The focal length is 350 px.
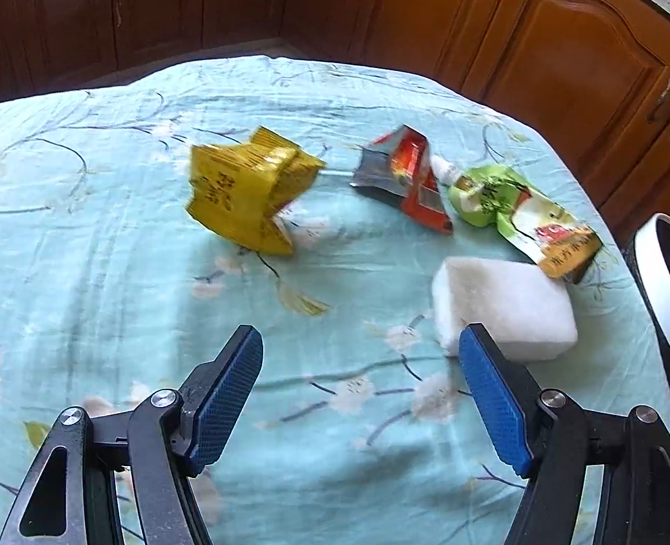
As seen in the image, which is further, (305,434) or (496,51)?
(496,51)

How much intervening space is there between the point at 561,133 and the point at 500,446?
2.604 ft

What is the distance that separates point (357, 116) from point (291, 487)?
0.278 m

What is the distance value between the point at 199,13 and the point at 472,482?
1491 millimetres

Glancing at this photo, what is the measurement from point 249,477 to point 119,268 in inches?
5.00

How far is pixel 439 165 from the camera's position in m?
0.252

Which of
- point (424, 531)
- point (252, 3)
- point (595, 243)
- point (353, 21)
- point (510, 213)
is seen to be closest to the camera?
point (424, 531)

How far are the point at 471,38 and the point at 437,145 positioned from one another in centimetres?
64.7

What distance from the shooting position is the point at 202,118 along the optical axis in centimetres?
24.7

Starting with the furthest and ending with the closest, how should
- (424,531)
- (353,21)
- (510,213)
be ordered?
(353,21), (510,213), (424,531)

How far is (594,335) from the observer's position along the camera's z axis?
202 millimetres

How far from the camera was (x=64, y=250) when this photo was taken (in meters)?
0.165

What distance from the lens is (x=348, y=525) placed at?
12.4 cm

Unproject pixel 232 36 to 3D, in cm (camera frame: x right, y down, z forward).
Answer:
(-44.3, -95.3, 115.8)

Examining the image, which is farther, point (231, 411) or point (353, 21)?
point (353, 21)

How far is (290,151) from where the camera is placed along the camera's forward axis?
0.604 ft

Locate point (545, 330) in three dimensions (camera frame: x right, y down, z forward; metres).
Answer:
(0.110, 0.033, 0.159)

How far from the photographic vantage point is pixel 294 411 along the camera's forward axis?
15.0cm

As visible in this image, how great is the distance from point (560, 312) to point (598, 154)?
2.139ft

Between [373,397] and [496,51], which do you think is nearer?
[373,397]

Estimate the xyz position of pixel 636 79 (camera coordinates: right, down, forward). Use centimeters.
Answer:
(58.6, -36.0, 40.8)

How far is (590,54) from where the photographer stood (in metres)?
0.462

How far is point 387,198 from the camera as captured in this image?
9.18 inches
